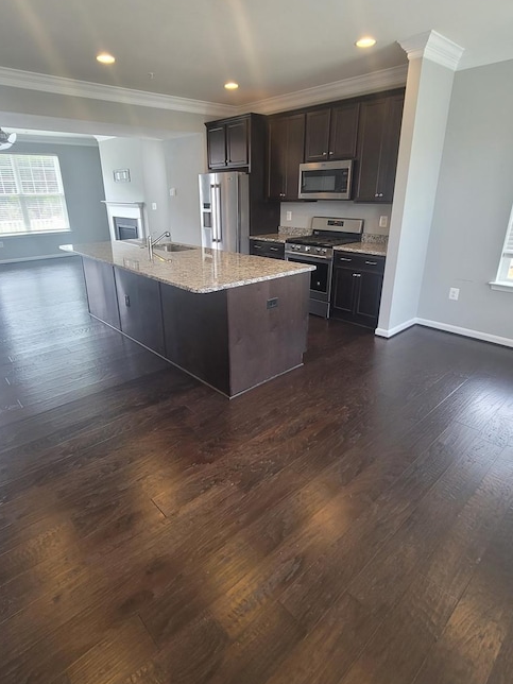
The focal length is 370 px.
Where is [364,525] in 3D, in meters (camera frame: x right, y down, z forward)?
(0.51, 0.86, 1.82)

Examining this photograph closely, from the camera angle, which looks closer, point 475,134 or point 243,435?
point 243,435

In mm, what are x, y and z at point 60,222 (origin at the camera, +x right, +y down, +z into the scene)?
(-4521, -2752, 8288)

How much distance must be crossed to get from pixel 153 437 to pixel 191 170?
4852 mm

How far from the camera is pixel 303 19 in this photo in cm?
269

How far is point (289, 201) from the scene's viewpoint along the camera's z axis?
17.3 ft

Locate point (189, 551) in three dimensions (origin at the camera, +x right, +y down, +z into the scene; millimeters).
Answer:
(-300, 920, 1665)

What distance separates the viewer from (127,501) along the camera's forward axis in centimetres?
192

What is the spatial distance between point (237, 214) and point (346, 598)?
467cm

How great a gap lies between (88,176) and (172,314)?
707 centimetres

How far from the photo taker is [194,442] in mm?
2377

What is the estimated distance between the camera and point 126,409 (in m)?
2.71

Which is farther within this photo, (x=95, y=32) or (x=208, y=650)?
(x=95, y=32)

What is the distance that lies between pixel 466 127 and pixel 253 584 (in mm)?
4134

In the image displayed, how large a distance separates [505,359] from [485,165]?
1823mm

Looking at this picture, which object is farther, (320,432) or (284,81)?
(284,81)

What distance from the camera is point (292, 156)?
484 centimetres

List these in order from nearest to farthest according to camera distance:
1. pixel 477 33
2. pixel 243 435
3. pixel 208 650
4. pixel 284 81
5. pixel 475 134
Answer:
1. pixel 208 650
2. pixel 243 435
3. pixel 477 33
4. pixel 475 134
5. pixel 284 81

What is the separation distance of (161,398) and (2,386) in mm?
1359

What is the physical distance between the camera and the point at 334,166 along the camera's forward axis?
436 centimetres

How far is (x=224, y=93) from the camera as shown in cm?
473

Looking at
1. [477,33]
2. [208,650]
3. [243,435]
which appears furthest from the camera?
[477,33]

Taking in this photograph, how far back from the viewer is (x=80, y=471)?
2111 millimetres
